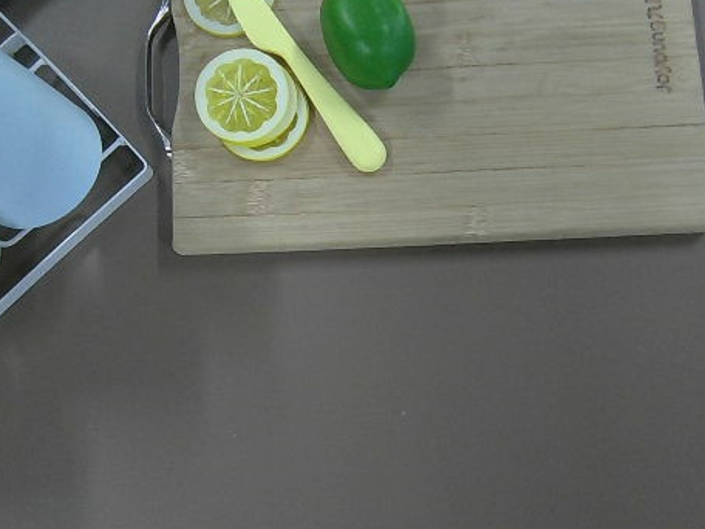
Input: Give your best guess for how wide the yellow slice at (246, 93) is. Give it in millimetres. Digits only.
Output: 63
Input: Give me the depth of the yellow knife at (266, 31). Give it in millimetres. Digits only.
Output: 445
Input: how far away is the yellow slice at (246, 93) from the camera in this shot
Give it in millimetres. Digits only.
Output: 434
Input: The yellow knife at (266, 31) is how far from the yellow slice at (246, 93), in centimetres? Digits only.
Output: 4
